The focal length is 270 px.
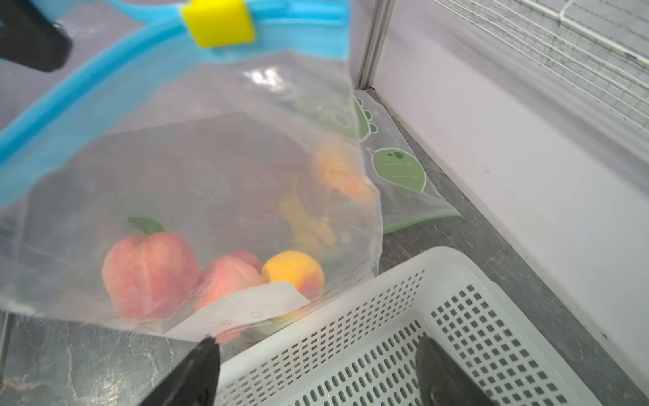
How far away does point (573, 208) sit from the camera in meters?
0.415

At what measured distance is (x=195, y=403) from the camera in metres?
0.080

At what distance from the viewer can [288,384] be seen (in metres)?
0.298

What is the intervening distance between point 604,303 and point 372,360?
355 mm

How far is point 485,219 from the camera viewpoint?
1.680 ft

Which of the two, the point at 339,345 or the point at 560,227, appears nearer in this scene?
the point at 339,345

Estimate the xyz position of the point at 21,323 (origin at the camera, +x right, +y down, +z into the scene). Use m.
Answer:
(-0.364, 0.135, 0.307)

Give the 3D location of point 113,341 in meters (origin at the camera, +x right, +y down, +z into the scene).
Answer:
(-0.253, 0.154, 0.310)

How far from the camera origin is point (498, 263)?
0.458 metres

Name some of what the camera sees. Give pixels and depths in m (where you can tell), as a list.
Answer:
- yellow slider (219, 15)
- white perforated basket (344, 301): 0.274 m

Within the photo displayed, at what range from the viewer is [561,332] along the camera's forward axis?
0.404m

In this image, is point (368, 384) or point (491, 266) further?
point (491, 266)

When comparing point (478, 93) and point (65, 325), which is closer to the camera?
point (65, 325)

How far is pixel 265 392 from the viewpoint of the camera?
0.278 meters

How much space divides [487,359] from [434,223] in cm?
22.1

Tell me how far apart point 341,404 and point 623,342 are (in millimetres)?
412

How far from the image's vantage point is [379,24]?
0.640m

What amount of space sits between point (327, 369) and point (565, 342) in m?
0.347
